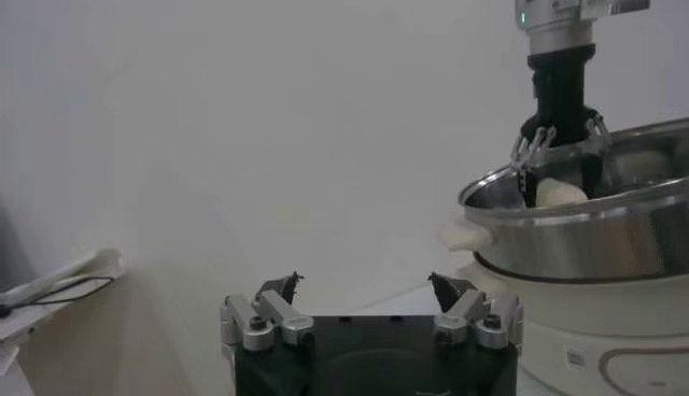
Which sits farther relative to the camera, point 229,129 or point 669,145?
point 229,129

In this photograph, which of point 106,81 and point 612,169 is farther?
point 106,81

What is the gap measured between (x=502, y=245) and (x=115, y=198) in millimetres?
679

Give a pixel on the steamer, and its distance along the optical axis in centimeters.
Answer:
(581, 232), 29.0 centimeters

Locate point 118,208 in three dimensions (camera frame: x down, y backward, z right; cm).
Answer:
(0.8, -67.9, -43.5)

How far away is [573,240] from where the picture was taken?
0.970 feet

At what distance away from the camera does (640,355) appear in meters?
0.29

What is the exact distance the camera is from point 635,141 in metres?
0.46

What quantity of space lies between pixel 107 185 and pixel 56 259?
0.625ft

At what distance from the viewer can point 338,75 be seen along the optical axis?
0.64 metres

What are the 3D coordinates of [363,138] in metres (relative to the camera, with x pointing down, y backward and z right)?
(-0.121, -0.659, 0.035)

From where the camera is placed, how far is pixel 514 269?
0.35 m

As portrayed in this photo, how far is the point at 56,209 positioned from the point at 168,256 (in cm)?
23.3

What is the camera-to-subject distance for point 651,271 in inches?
10.67

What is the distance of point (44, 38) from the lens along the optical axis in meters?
0.64

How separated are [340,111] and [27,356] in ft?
2.63

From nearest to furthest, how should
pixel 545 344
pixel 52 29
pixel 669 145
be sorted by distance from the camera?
pixel 545 344
pixel 669 145
pixel 52 29

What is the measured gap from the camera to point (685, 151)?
427mm
